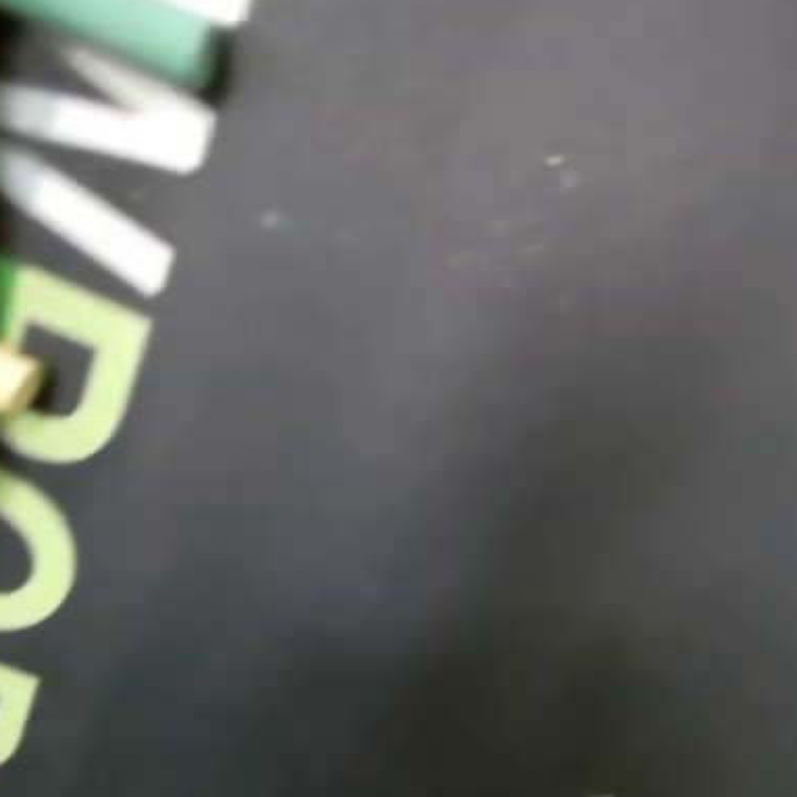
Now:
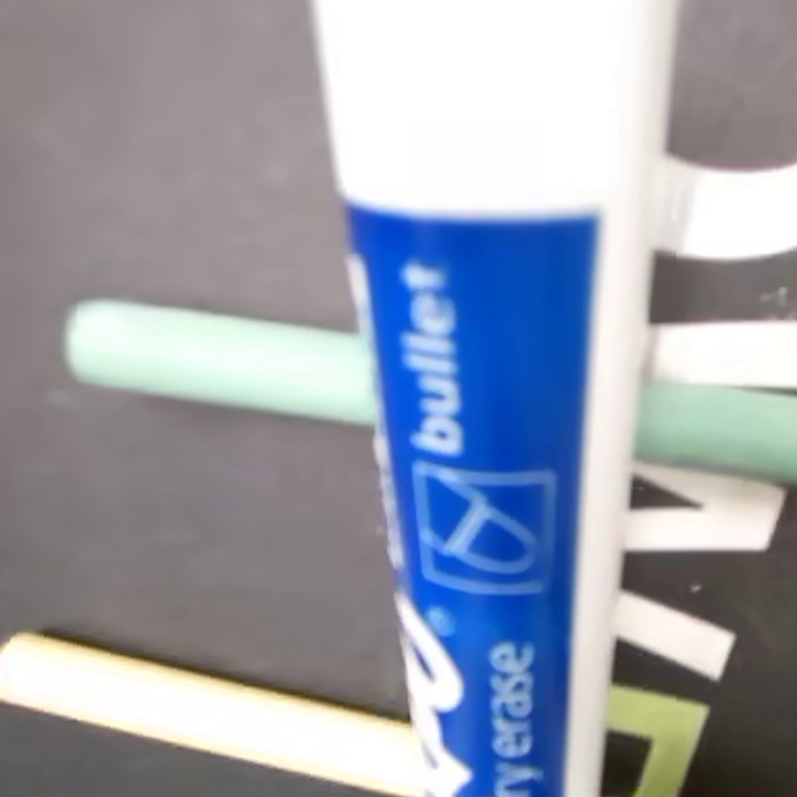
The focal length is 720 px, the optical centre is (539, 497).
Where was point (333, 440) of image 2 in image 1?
out of view
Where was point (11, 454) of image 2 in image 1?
out of view
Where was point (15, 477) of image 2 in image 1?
out of view
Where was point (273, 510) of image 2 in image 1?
out of view
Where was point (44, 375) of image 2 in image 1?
out of view
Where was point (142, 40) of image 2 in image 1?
out of view
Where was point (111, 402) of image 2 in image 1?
out of view
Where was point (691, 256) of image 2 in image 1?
out of view
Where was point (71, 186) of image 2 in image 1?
out of view
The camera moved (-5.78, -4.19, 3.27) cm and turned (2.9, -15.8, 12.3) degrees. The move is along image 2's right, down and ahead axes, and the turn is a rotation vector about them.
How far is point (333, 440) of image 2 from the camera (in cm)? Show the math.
Same point in image 1: out of view, so can't triangulate
Estimated depth ≈ 8.9 cm
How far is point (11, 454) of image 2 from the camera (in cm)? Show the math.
Same point in image 1: out of view, so can't triangulate
Estimated depth ≈ 9.2 cm
